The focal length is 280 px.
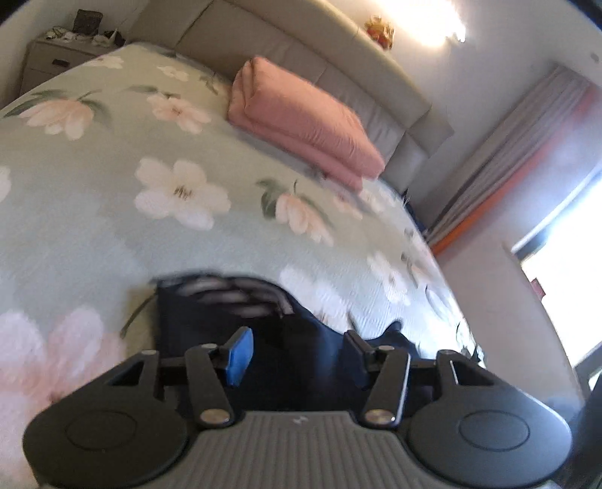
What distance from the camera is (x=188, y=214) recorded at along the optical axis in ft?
1.461

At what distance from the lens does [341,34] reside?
1012 millimetres

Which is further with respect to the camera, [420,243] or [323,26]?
[420,243]

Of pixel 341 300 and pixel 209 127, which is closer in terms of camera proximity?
pixel 341 300

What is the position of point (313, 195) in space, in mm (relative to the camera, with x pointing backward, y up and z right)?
(-831, 215, 49)

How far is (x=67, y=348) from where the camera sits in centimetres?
20.6

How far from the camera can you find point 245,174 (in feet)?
2.143

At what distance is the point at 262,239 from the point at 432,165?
6.077 feet

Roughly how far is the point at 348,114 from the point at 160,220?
42.38 inches

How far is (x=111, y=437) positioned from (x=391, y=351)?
0.092 m

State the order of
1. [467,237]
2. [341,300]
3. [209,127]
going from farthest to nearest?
[467,237] → [209,127] → [341,300]

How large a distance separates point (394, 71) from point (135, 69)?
126.5cm

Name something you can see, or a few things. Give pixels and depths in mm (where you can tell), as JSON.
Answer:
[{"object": "dark blue garment", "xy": [211, 320], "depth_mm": 315}, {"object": "nightstand", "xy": [49, 64]}, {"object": "grey padded headboard", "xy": [301, 49], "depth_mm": 1044}, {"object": "folded pink quilt", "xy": [301, 117], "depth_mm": 832}, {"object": "flowered bedspread", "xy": [113, 226], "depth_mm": 330}]

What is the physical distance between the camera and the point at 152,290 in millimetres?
320

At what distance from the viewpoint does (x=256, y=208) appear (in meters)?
0.593

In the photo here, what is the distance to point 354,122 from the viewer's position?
115.1 centimetres

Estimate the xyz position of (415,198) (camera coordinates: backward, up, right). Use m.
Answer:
(-2.072, 0.553, 0.950)

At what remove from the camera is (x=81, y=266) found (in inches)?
10.48
